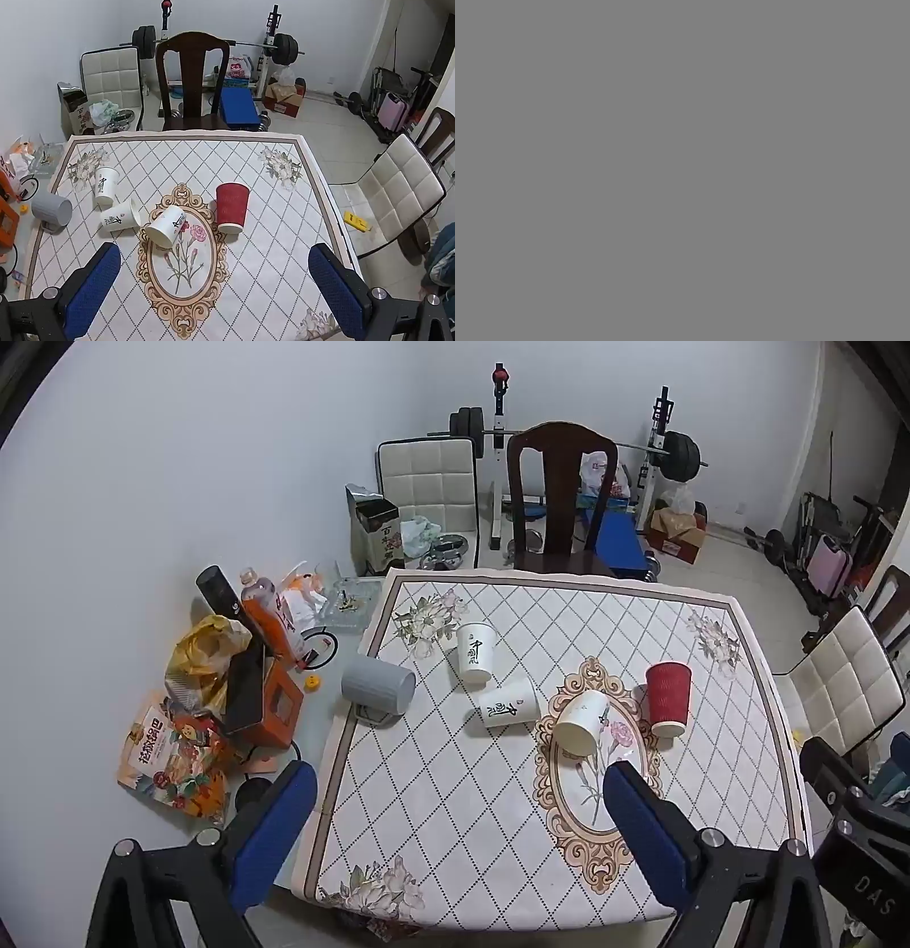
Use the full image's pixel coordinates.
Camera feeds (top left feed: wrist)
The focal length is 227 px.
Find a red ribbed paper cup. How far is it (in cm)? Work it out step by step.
Position in the image: (231, 208)
Endpoints: (232, 182), (232, 234)
Apparent span = 234 - 182 = 52 px
True span ≈ 12.4 cm
Distance from the camera = focal length × true span / apparent span = 227 × 12.4 / 52 = 54.1 cm
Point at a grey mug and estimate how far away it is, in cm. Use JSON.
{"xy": [51, 210], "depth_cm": 45.9}
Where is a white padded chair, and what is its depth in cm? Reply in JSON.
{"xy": [395, 195], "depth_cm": 82.4}
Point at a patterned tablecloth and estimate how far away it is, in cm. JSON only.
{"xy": [252, 279], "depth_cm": 47.7}
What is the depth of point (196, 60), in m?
1.137
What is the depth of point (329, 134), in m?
2.059
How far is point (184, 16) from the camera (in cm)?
172.1
